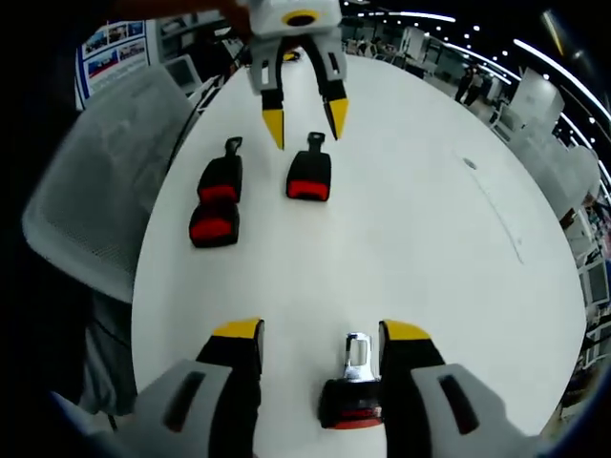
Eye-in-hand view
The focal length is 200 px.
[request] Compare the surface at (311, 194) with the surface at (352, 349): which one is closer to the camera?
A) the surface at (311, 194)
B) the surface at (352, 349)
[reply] B)
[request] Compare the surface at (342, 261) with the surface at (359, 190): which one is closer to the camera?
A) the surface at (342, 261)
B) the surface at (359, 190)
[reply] A)
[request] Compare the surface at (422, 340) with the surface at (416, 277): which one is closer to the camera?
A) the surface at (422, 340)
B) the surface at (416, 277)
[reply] A)
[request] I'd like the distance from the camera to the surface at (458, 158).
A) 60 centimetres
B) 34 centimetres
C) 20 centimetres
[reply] B)
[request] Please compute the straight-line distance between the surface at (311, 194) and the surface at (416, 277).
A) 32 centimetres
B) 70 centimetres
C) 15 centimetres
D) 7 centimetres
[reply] C)
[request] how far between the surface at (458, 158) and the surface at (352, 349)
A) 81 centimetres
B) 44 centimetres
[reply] B)
